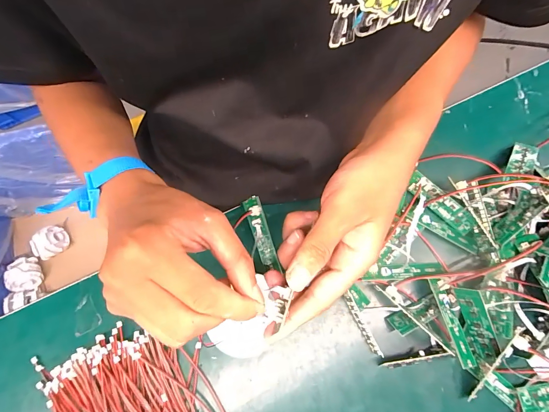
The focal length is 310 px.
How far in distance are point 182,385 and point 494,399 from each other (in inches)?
11.34

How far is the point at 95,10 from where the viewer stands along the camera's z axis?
0.658ft

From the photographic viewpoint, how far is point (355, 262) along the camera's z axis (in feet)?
0.651

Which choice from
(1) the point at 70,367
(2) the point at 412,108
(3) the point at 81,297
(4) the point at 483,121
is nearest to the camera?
(2) the point at 412,108

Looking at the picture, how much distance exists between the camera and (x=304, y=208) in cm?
34.7

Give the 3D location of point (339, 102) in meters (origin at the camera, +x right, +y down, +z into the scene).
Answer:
(0.061, -0.097, 0.288)

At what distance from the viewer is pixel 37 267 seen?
759mm

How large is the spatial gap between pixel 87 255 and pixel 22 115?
2.642 ft

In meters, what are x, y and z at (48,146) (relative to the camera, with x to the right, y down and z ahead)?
(-0.424, -0.111, 0.574)

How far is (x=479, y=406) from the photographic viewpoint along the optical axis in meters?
0.280

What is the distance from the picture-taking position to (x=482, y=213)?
315mm

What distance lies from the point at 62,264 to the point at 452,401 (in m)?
0.862

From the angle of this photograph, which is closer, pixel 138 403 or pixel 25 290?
pixel 138 403

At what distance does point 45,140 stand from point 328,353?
0.609m

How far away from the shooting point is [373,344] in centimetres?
28.6

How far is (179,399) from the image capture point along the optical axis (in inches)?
11.20

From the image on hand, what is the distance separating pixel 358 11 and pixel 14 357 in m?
0.427

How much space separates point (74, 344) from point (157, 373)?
92mm

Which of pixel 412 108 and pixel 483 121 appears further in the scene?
pixel 483 121

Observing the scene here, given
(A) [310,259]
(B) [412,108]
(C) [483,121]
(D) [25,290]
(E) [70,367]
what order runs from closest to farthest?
(A) [310,259] < (B) [412,108] < (E) [70,367] < (C) [483,121] < (D) [25,290]

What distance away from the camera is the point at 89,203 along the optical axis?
0.794 feet

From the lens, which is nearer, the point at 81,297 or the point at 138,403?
the point at 138,403

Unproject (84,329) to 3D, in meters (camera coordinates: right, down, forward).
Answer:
(-0.191, 0.124, 0.308)
